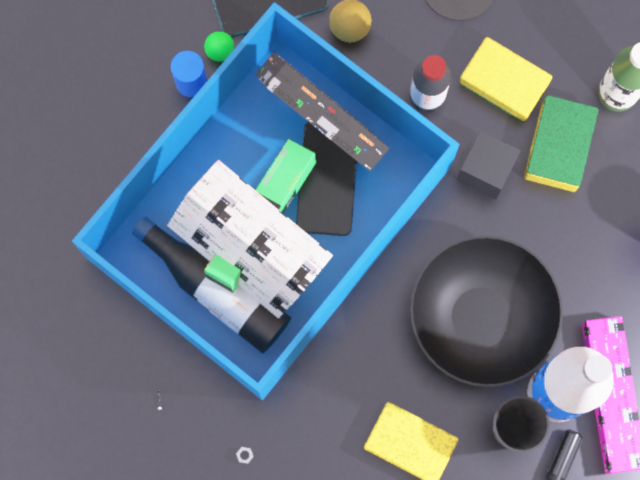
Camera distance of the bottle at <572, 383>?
Maybe 5.7 ft.
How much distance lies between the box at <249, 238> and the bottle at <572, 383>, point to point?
Just about 1.4 ft.
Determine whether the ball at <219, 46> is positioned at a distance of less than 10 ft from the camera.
Yes.
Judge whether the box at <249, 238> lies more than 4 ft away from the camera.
Yes.
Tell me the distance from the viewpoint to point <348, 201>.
I'd estimate 6.6 ft.
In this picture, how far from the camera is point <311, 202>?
Maybe 6.6 ft.
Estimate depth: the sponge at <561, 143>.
It's 6.6 ft away.
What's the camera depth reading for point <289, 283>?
Around 6.1 ft.
